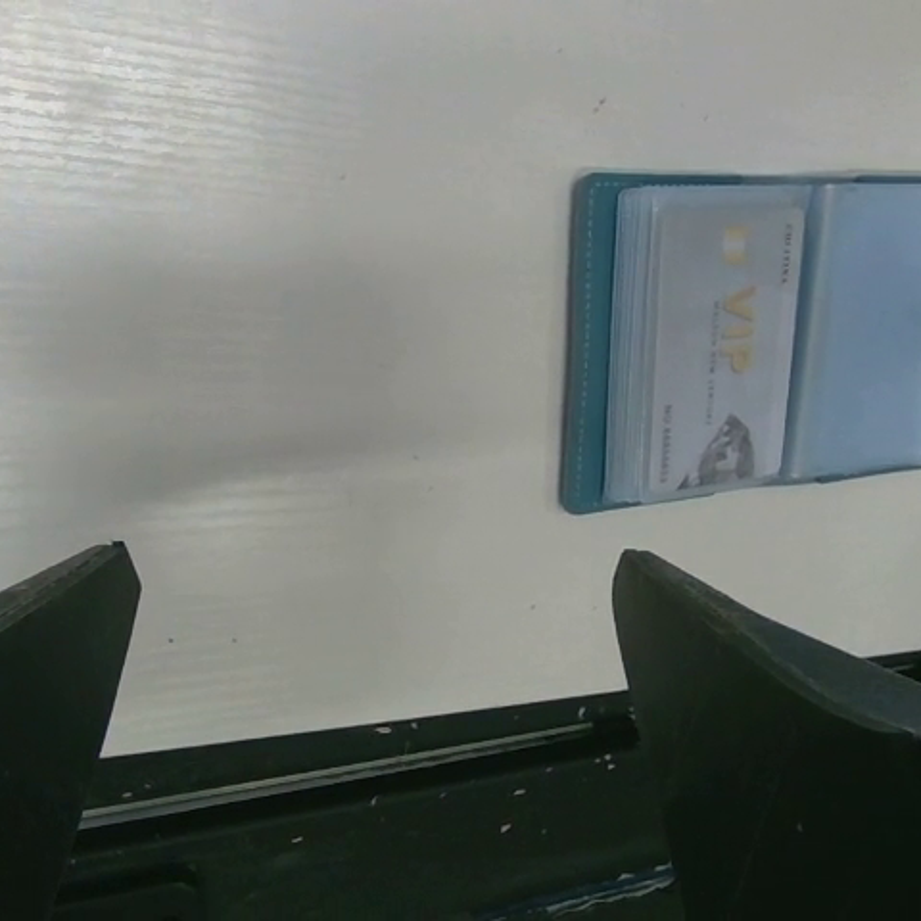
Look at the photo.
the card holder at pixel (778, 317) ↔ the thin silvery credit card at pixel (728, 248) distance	3.1 centimeters.
